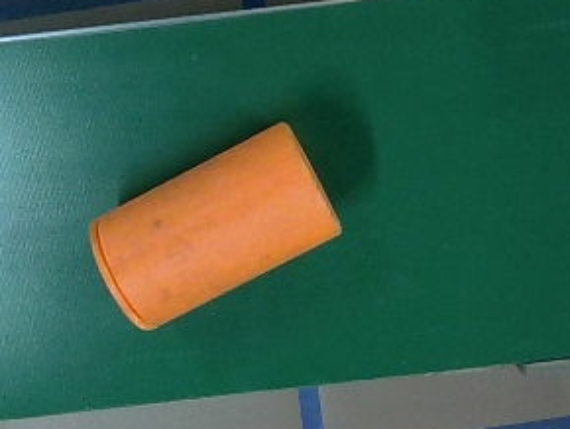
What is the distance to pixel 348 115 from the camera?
13.49 inches

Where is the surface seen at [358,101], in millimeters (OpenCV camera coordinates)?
(28, -42, 341)

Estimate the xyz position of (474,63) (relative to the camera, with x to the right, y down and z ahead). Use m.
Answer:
(0.070, -0.056, 0.338)

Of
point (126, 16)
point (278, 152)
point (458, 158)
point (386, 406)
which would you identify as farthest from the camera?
point (386, 406)

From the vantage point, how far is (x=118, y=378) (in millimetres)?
367

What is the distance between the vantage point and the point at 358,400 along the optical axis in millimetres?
450

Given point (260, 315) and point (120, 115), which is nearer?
point (120, 115)

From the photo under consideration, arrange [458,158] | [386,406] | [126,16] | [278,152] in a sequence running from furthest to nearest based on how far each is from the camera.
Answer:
[386,406] → [126,16] → [458,158] → [278,152]

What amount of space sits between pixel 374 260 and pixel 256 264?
0.05m

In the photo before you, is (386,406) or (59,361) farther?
(386,406)

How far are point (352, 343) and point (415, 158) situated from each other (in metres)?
0.08

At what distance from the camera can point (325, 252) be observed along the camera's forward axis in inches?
14.06

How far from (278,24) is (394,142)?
0.204 feet

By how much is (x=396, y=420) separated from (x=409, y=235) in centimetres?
13.6

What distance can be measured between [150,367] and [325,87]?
131mm

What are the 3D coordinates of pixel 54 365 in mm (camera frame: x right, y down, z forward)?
(-92, 60, 364)

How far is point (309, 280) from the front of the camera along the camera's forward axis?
1.180 feet

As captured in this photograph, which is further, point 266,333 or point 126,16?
point 126,16

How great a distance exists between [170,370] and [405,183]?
12.0 cm

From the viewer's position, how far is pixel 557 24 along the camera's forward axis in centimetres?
33.5

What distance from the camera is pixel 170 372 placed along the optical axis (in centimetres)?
36.8

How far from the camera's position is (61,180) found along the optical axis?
0.35 meters

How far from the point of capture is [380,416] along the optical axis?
1.486ft
